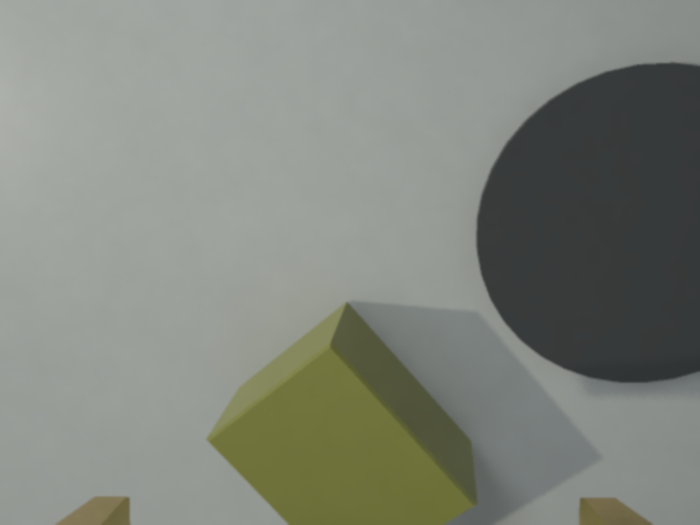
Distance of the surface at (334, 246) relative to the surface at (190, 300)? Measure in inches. Estimated: 2 inches.
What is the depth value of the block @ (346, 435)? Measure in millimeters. Maybe 175 millimeters.
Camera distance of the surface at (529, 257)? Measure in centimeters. It's about 19 centimeters away.
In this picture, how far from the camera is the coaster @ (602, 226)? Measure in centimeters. About 18 centimeters.
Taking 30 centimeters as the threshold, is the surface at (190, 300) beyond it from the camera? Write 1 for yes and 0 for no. 0
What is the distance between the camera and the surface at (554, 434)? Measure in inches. The camera is 8 inches from the surface at (554, 434).
